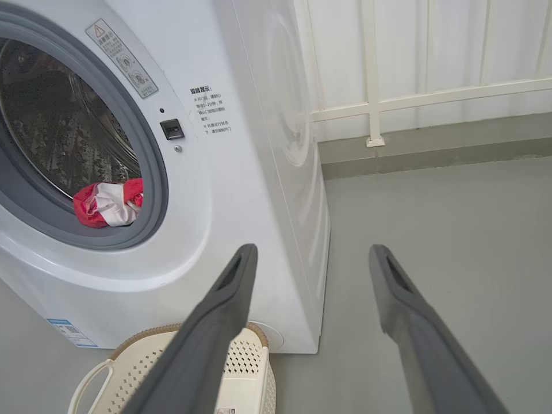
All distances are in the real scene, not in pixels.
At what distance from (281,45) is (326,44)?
2.545 ft

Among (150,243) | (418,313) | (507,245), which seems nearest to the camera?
(418,313)

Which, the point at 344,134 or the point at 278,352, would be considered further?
the point at 344,134

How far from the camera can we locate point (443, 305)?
0.56 metres

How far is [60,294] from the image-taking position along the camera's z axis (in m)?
0.56

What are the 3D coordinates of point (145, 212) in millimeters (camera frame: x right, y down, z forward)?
(-186, 9, 422)

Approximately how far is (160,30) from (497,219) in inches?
34.56

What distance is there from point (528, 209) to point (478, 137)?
40.4 centimetres

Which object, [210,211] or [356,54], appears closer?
[210,211]

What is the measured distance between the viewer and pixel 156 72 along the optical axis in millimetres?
315

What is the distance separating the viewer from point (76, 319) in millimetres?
614

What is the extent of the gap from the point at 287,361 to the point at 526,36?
1290 mm

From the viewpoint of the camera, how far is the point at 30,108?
2.022 feet

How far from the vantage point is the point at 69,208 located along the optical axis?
546 mm

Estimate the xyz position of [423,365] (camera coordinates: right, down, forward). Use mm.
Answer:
(33, 36, 58)

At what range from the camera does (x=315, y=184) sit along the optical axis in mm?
690

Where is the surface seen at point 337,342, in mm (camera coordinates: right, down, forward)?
(127, 282, 556)

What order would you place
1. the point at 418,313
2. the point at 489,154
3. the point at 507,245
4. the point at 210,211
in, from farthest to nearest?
the point at 489,154
the point at 507,245
the point at 210,211
the point at 418,313

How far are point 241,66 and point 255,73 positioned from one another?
0.04 meters

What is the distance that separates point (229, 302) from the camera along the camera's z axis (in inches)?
3.18

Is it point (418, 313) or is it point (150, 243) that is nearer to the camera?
point (418, 313)

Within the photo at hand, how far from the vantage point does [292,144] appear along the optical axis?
48.1 cm

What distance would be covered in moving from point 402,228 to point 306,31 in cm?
83.2
